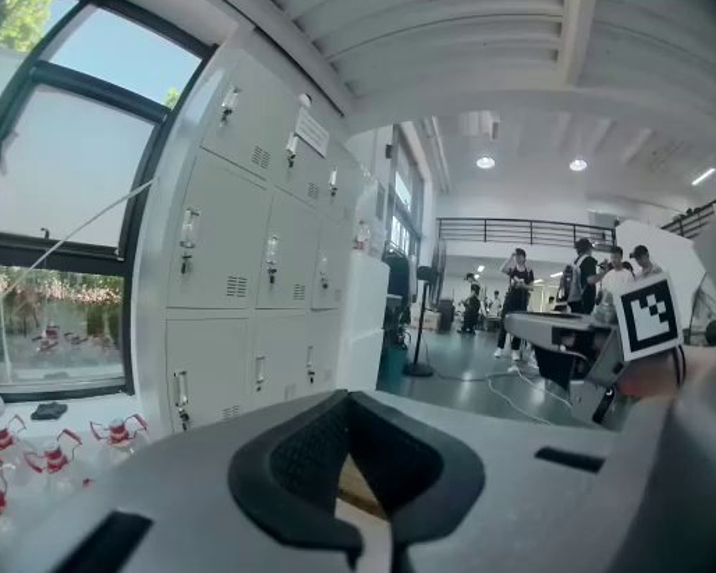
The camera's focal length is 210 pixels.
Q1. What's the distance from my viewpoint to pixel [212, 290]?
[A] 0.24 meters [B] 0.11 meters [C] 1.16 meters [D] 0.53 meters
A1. D

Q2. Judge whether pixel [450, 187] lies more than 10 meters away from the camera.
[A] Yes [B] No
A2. B

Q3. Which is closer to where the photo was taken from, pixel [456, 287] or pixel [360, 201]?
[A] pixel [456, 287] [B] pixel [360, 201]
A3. B

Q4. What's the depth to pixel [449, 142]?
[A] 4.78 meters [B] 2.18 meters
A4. A

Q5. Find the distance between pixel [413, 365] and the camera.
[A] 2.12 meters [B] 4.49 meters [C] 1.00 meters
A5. A

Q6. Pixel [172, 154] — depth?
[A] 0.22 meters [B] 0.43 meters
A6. B

